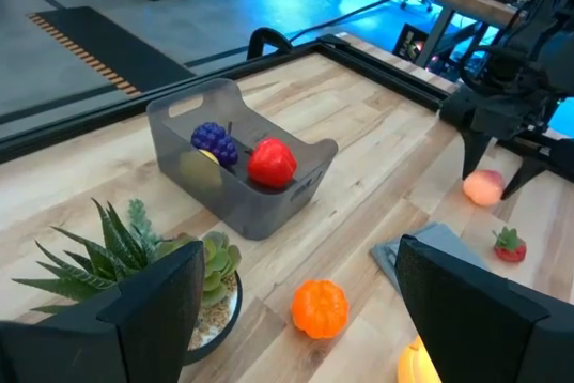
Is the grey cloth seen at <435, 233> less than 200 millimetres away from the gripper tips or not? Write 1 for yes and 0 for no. 0
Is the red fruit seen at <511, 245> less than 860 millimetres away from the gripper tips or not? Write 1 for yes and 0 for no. 1
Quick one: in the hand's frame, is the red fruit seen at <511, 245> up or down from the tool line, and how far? down 144 millimetres
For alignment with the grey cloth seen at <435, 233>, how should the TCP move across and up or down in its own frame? right 195 millimetres, down 134 millimetres
